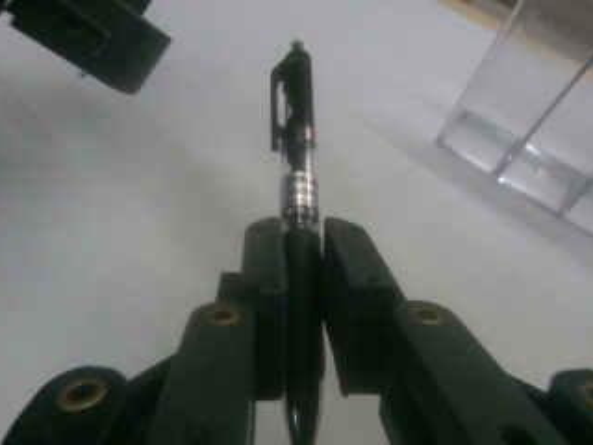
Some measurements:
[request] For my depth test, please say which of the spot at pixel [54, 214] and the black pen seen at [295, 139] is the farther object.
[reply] The spot at pixel [54, 214] is deeper.
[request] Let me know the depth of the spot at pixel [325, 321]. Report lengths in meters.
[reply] Approximately 0.090 meters.
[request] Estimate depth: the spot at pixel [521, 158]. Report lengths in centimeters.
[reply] Somewhere near 24.0 centimeters.
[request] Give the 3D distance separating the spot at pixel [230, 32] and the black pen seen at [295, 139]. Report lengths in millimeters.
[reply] Just about 225 millimeters.
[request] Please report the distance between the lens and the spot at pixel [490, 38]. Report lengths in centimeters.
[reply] About 39.4 centimeters.
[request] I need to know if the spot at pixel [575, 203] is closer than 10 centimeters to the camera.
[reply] Nope.
